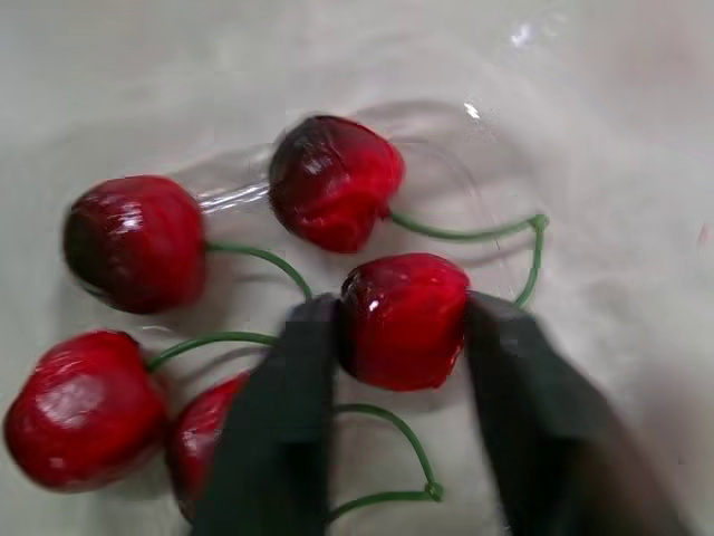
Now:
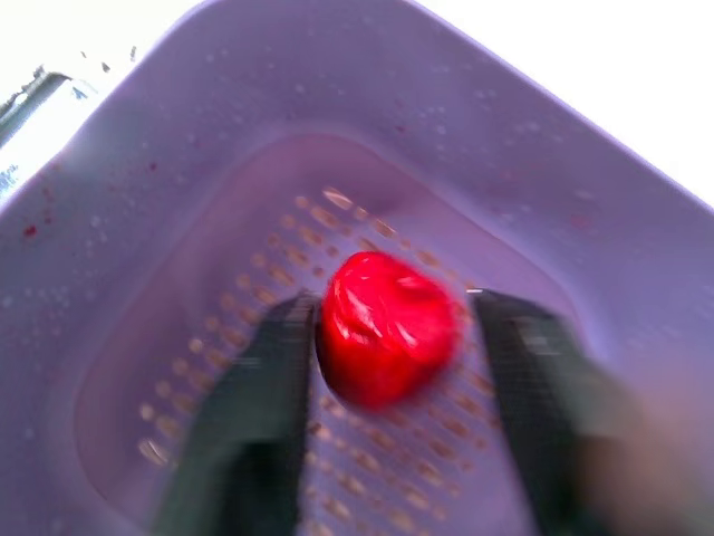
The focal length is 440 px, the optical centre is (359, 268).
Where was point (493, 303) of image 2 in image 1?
on the gripper
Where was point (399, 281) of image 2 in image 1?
moved
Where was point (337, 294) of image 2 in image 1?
moved
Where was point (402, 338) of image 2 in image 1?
moved
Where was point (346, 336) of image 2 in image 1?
moved
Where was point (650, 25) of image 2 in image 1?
out of view
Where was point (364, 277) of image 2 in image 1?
moved
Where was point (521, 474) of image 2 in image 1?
on the gripper
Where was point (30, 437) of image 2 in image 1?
out of view
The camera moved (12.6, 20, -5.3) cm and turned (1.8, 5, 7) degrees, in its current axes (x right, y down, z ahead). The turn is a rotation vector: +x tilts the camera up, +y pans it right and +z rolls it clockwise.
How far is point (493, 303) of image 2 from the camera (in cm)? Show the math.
Match in image 1: it moves with the camera, so can't triangulate
Estimated depth ≈ 8.6 cm
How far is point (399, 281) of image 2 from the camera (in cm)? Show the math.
Match in image 1: it moved, so can't triangulate
Estimated depth ≈ 8.5 cm
